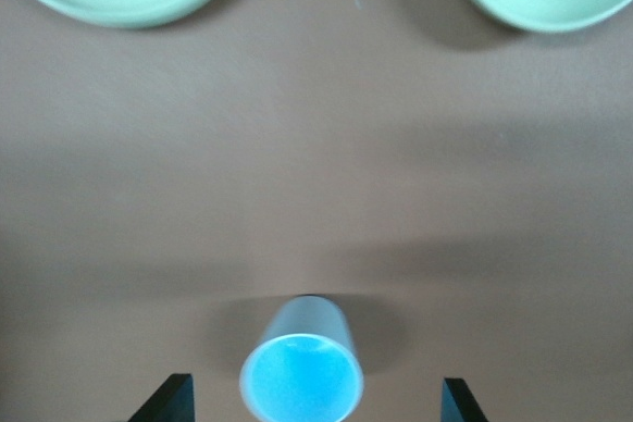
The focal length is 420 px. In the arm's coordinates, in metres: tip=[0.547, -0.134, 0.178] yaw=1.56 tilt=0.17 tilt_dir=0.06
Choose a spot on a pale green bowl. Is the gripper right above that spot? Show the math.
Pale green bowl: at (535, 2)
Spot straight below the gripper: (328, 259)
Error right in the image ≈ 0.139 m
Error up in the image ≈ 0.179 m
Image right, in the arm's axes = (cos(yaw), sin(yaw)) = (cos(1.56), sin(1.56)) = (0.011, 1.000)
Image up, in the arm's axes = (-sin(yaw), cos(yaw)) = (-1.000, 0.011)
Move = error right * image right + error up * image up = 0.139 * (0.011, 1.000) + 0.179 * (-1.000, 0.011) = (-0.177, 0.141) m
New position = tip + move = (0.547, -0.134) + (-0.177, 0.141) = (0.370, 0.007) m
Distance to move = sqrt((-0.177)^2 + 0.141^2) = 0.226 m
Lined up (within 0.02 m)? 0.226 >= 0.02, so no
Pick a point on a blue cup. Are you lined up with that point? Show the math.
Blue cup: at (301, 377)
Spot straight below the gripper: (328, 259)
Error right in the image ≈ -0.023 m
Error up in the image ≈ -0.088 m
Image right, in the arm's axes = (cos(yaw), sin(yaw)) = (cos(1.56), sin(1.56)) = (0.011, 1.000)
Image up, in the arm's axes = (-sin(yaw), cos(yaw)) = (-1.000, 0.011)
Move = error right * image right + error up * image up = -0.023 * (0.011, 1.000) + (-0.088) * (-1.000, 0.011) = (0.088, -0.024) m
New position = tip + move = (0.547, -0.134) + (0.088, -0.024) = (0.635, -0.158) m
Distance to move = sqrt(0.088^2 + (-0.024)^2) = 0.091 m
Lined up (within 0.02 m)? 0.091 >= 0.02, so no
